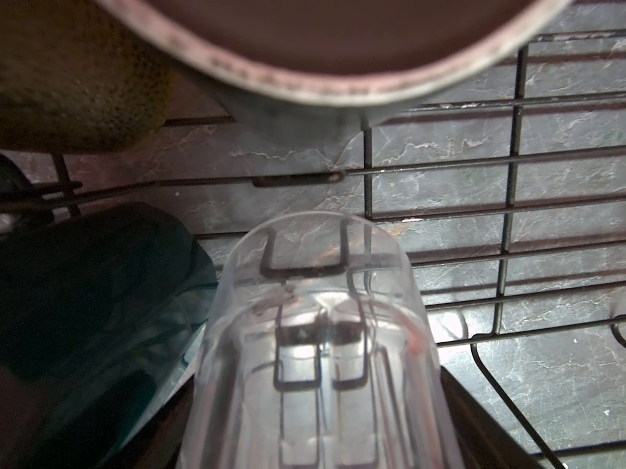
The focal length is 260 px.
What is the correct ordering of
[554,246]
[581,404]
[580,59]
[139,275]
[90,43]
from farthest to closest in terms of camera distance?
[581,404]
[554,246]
[580,59]
[139,275]
[90,43]

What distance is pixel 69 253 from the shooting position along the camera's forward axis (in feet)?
0.28

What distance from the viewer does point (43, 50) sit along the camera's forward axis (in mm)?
63

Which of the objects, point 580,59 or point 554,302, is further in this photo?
point 554,302

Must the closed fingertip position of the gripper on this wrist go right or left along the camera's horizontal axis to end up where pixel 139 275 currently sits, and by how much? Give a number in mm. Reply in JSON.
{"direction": "left", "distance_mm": 65}

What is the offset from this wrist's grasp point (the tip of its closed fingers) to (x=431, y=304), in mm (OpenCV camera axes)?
(79, -5, 83)

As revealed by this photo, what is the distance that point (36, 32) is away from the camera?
0.06m

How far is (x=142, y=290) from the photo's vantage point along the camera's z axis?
0.10 metres

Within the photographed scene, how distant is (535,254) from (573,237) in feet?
0.09

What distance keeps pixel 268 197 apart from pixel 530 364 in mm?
227

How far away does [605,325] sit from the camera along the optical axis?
0.19m

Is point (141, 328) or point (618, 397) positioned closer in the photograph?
point (141, 328)

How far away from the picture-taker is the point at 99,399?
0.231 feet

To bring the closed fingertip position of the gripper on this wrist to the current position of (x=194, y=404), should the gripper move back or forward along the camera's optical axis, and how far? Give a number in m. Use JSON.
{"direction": "back", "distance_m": 0.027}

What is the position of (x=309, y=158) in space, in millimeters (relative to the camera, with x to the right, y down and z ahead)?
(-2, -41, 150)

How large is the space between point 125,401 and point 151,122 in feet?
0.31

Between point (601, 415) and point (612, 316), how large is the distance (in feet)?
0.29

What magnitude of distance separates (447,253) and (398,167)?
0.206 ft

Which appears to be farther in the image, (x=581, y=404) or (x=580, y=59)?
(x=581, y=404)

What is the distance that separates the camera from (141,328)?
8.8 cm

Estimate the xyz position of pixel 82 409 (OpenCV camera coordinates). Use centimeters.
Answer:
(-5.7, 4.0, 6.6)

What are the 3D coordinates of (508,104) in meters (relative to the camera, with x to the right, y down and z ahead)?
(0.112, -0.070, 0.149)

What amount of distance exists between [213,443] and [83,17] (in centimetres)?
10.8

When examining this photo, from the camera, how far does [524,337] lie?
0.628 ft

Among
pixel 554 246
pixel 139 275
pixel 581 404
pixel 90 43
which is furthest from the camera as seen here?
pixel 581 404

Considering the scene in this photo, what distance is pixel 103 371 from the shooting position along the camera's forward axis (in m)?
0.07

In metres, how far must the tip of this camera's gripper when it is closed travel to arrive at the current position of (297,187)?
0.10
